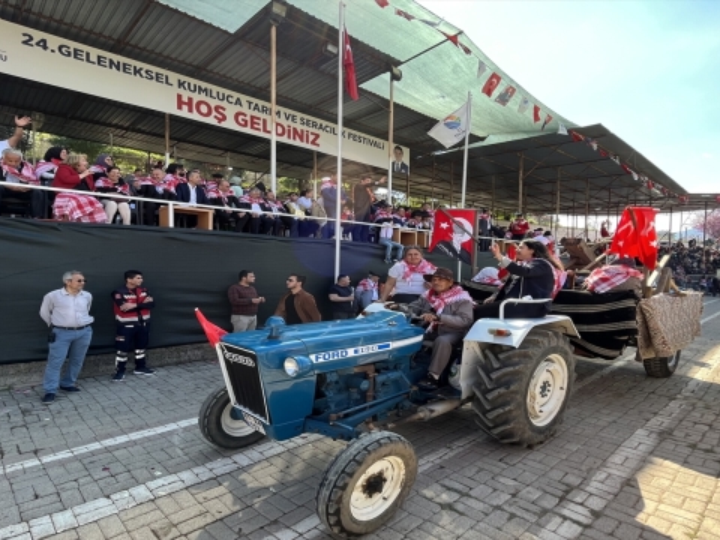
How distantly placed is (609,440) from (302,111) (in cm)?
1038

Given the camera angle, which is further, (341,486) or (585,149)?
(585,149)

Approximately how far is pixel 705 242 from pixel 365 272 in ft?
111

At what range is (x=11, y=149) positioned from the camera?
17.6 feet

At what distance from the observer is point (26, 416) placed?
3965 mm

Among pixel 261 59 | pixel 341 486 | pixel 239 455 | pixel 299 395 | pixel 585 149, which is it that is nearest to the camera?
pixel 341 486

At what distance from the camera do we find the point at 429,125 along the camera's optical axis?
13.3m

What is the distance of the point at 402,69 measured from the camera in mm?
9986

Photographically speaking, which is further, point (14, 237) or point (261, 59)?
point (261, 59)

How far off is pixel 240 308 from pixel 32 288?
8.82ft

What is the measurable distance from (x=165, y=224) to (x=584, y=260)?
6572mm

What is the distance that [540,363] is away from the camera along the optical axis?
393 centimetres

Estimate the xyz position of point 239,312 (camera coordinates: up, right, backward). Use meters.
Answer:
(-0.65, -1.85, -6.54)

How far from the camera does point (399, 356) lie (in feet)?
11.5

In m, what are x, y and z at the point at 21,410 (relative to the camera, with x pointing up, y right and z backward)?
(-1.41, -3.40, -4.10)

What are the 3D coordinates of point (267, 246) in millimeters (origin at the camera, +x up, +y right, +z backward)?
(388, -1563, -7264)

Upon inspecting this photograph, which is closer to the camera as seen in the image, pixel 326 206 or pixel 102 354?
pixel 102 354

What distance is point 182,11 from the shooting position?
23.0 ft

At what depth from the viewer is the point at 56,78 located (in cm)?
738

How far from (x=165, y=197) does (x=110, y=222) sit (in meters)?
1.12

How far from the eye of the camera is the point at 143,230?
574 centimetres

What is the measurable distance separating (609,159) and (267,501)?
1608 centimetres

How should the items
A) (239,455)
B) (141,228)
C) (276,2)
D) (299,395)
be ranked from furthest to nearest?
(276,2), (141,228), (239,455), (299,395)
